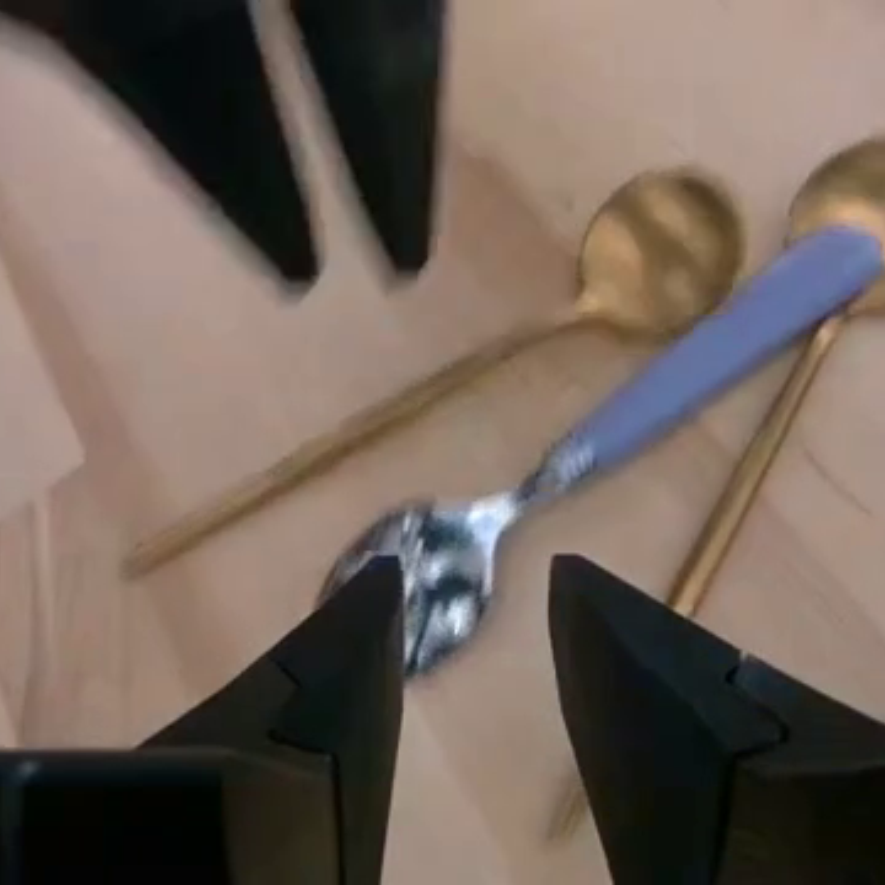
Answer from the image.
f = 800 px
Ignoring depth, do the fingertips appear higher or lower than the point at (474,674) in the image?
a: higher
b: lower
a
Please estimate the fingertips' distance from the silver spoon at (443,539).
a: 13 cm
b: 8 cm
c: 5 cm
b
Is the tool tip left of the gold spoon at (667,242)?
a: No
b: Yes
b
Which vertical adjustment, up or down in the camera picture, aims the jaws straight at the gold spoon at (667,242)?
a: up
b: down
a
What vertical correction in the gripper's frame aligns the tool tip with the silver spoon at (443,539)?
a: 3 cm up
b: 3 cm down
b
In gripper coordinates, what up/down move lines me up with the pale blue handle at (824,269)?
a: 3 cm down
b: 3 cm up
b
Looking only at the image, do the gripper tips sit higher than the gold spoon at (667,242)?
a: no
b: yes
a
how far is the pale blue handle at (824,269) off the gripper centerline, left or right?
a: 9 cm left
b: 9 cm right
b
